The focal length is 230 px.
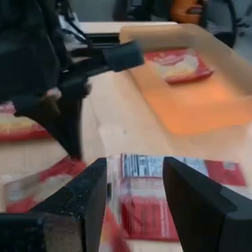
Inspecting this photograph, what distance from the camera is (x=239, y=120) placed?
1.214 ft

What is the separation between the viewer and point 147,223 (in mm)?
239

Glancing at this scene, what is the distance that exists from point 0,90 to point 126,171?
173mm

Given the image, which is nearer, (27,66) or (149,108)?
(27,66)

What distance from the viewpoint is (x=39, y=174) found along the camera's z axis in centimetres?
25.4

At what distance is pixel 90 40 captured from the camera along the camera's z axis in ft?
1.59

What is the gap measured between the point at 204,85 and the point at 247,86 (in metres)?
0.07

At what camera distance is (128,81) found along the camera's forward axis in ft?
1.40

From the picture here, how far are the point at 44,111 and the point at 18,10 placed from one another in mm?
85

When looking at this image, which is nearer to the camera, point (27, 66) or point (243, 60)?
point (27, 66)

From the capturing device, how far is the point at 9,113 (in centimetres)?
31.0

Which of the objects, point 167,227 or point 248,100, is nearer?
point 167,227

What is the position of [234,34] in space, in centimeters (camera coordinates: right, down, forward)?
(129.6, -109.8, 277.8)

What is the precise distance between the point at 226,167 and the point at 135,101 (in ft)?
0.57

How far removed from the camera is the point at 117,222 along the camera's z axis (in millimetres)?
237

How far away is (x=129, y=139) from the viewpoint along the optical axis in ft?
1.07

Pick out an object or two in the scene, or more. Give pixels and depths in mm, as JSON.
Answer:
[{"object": "label-side bag", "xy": [132, 176], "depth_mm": 274}]

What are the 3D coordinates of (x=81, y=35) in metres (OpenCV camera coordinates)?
(-0.096, -0.195, 0.481)
